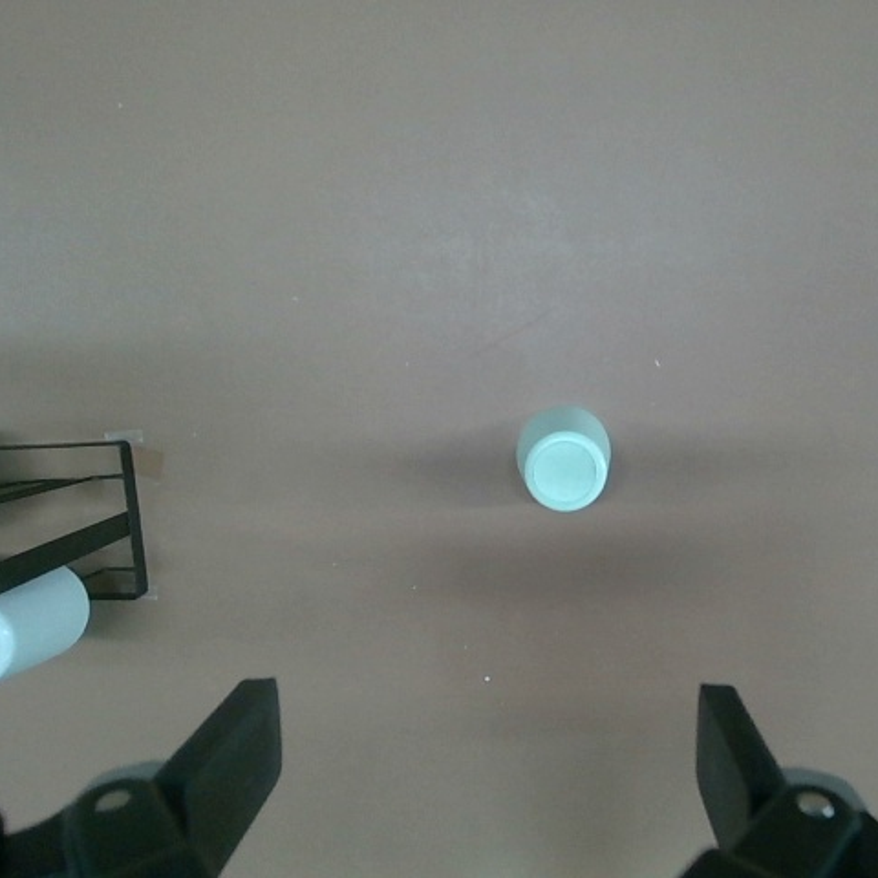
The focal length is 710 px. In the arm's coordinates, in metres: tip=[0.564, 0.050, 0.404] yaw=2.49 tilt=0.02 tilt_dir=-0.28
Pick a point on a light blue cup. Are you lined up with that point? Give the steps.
Light blue cup: at (564, 447)
Spot straight below the gripper: (531, 470)
Error right in the image ≈ 0.022 m
Error up in the image ≈ 0.016 m
Image right, in the arm's axes = (cos(yaw), sin(yaw)) = (cos(2.49), sin(2.49)) = (-0.795, 0.606)
Image up, in the arm's axes = (-sin(yaw), cos(yaw)) = (-0.606, -0.795)
Move = error right × image right + error up × image up = 0.022 × (-0.795, 0.606) + 0.016 × (-0.606, -0.795) = (-0.027, 0.001) m
Target = tip + move = (0.564, 0.050) + (-0.027, 0.001) = (0.537, 0.051) m
Distance to move = √((-0.027)² + 0.001²) = 0.027 m
Lined up (within 0.02 m)? 0.027 ≥ 0.02, so no
